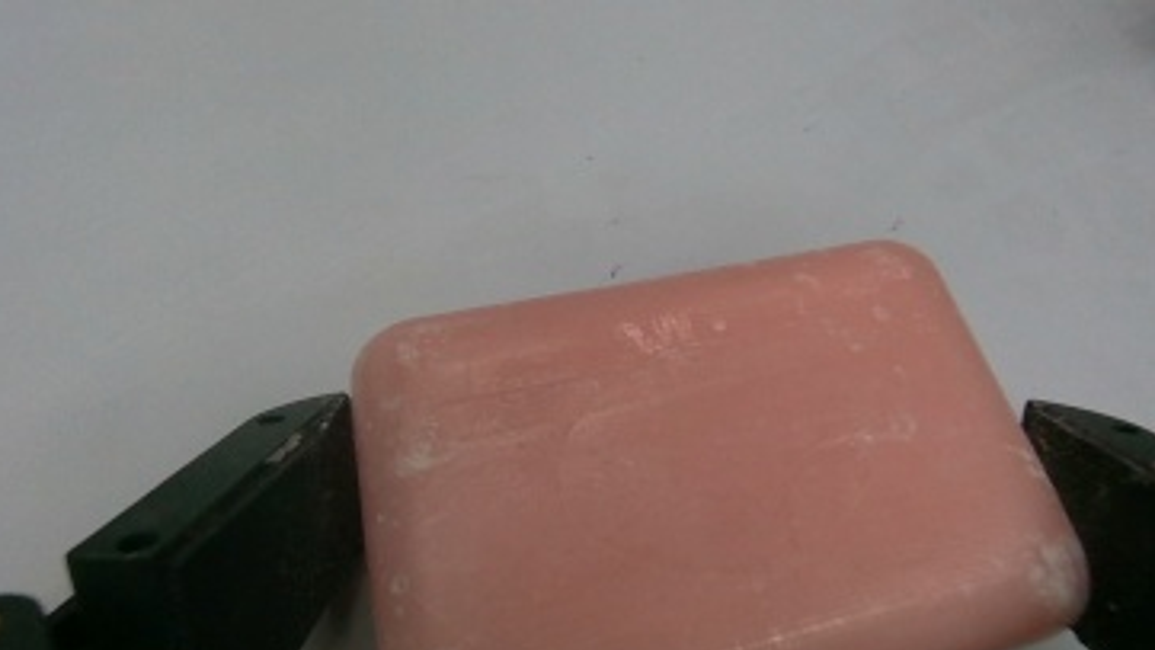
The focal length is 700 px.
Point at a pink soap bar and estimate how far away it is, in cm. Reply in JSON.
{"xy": [718, 520], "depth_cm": 7.3}
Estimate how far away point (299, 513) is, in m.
0.074
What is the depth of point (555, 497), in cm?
7.3
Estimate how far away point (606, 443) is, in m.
0.076
